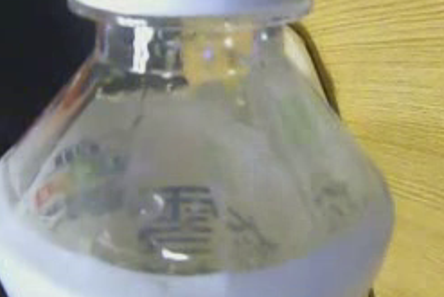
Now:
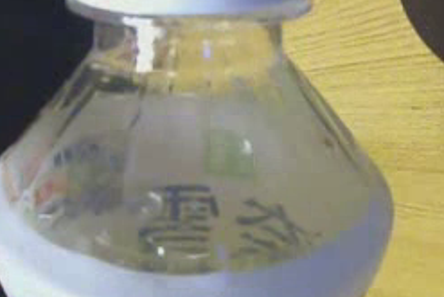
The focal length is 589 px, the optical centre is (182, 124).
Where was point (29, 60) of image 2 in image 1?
hidden
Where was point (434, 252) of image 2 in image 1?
out of view
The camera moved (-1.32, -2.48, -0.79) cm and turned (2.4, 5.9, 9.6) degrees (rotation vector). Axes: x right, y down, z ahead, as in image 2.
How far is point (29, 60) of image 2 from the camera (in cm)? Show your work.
Match in image 1: hidden, so can't triangulate
Depth ≈ 69.7 cm
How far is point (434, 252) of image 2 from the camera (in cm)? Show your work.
Match in image 1: out of view, so can't triangulate
Depth ≈ 44.4 cm
